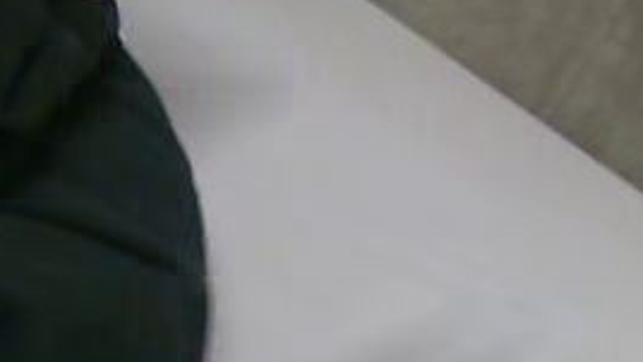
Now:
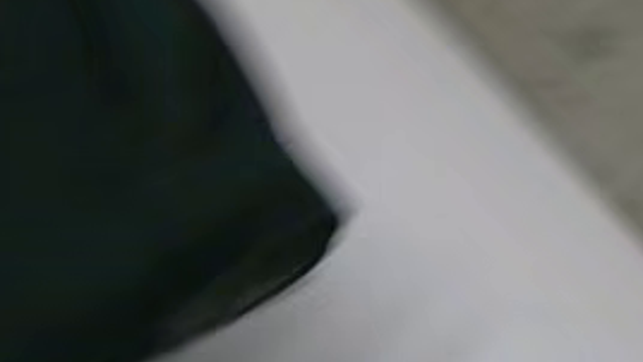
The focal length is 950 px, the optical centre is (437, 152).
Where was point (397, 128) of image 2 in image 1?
out of view
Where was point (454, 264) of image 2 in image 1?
out of view
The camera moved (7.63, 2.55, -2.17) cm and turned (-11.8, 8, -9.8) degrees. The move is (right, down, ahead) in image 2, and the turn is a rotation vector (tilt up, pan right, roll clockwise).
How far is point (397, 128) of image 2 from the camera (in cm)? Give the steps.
In image 1: out of view, so can't triangulate
Depth: about 55.2 cm
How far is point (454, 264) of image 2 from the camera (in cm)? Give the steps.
In image 1: out of view, so can't triangulate
Depth: about 49.2 cm
